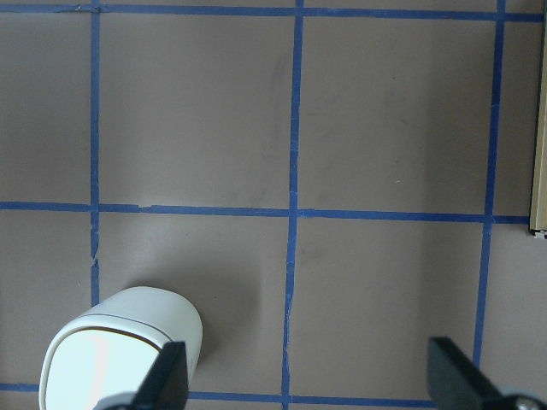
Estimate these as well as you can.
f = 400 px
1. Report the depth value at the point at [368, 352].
0.496 m
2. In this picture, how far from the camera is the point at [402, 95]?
0.468 m
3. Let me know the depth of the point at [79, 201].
0.486 m
